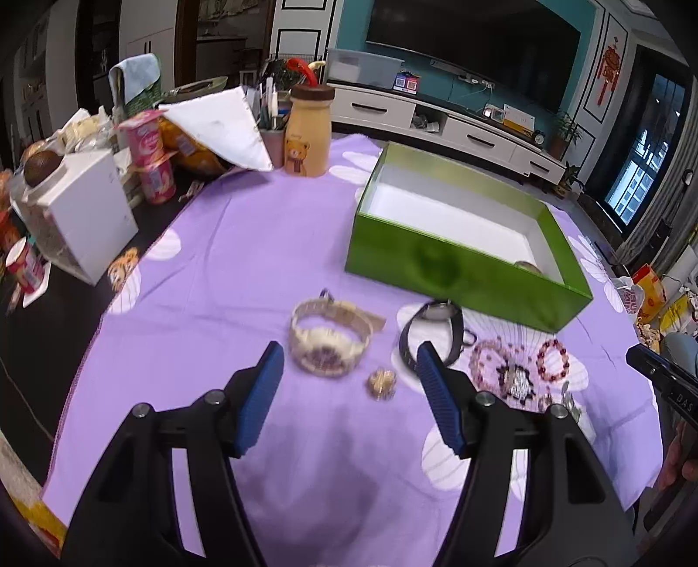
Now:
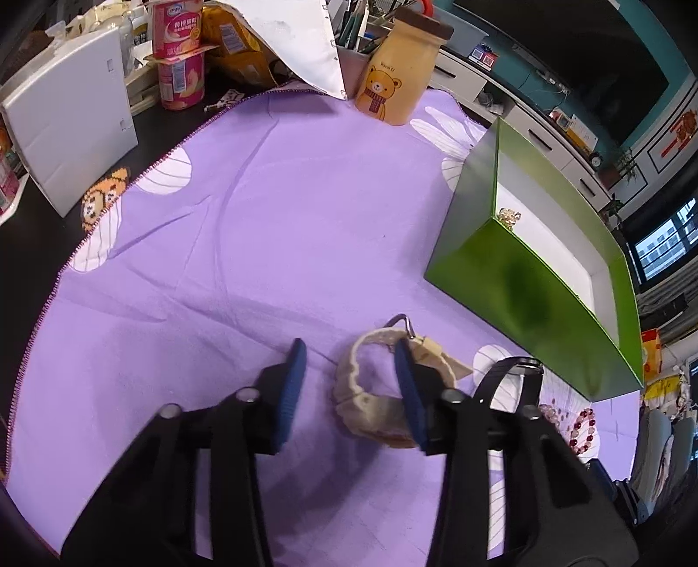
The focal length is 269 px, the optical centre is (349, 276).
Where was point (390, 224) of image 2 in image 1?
[315, 245]
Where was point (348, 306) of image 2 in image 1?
[292, 297]
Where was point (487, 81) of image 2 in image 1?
[416, 104]
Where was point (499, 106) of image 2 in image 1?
[434, 124]
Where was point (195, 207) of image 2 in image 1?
[188, 263]
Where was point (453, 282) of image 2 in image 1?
[362, 267]
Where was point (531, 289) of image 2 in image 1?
[412, 249]
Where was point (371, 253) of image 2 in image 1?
[303, 265]
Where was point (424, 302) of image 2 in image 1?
[346, 286]
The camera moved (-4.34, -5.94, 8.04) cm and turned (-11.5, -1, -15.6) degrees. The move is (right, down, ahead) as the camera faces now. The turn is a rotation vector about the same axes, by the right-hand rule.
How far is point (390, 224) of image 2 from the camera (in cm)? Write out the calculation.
Same point in image 1: (315, 245)
Lens distortion: small
Corrected for the turn = (315, 245) rotated by (11.5, 1, 15.6) degrees = (336, 181)
Disparity in x = 336 - 390 = -54 px
Pixels from centre = 336 - 349 = -13 px
Depth = (focal length * move right - pixels from centre * move ahead) / disparity = (269 * (-4.34) - (-13) * 8.04) / (-54) = (-1167.46 - (-104.52)) / (-54) = -1062.94 / (-54) = 19.7 cm
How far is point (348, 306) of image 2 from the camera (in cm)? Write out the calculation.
Same point in image 1: (292, 297)
Lens distortion: small
Corrected for the turn = (292, 297) rotated by (11.5, 1, 15.6) degrees = (300, 228)
Disparity in y = 228 - 306 = -78 px
Pixels from centre = 228 - 276 = -48 px
Depth = (focal length * move down - pixels from centre * move ahead) / disparity = (269 * (-5.94) - (-48) * 8.04) / (-78) = (-1597.86 - (-385.92)) / (-78) = -1211.94 / (-78) = 15.5 cm
